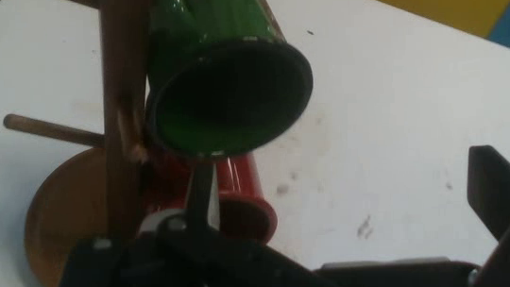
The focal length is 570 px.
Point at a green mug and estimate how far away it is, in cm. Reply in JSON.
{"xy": [229, 86], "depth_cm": 34.4}
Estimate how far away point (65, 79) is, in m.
0.603
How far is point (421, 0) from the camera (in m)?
1.037
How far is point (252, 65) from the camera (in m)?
0.337
